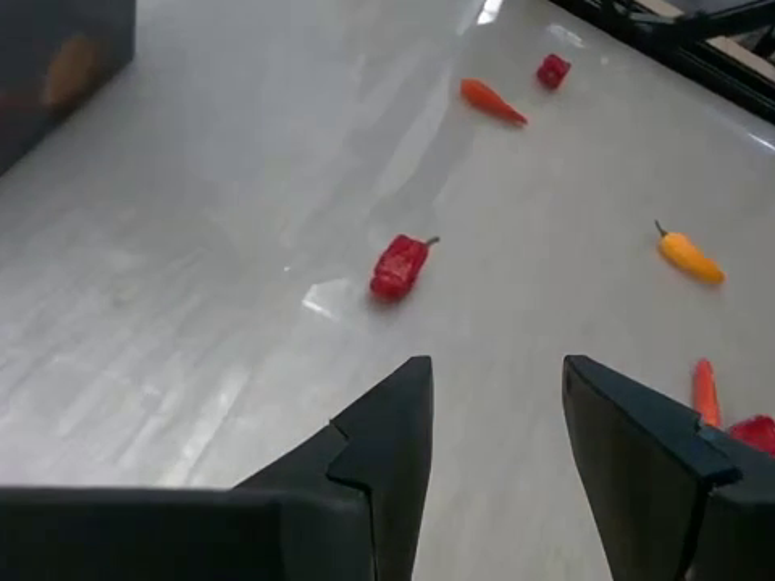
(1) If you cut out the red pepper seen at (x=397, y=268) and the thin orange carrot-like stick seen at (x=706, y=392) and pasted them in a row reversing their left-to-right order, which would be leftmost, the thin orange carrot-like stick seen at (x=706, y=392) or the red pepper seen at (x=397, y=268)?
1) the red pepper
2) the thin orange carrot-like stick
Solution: 2
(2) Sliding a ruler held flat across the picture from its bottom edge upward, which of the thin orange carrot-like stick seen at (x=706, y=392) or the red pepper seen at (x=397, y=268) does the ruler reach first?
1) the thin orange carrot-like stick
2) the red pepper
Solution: 1
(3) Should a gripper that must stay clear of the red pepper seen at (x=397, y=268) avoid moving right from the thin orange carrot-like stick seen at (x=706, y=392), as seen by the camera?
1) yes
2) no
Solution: 2
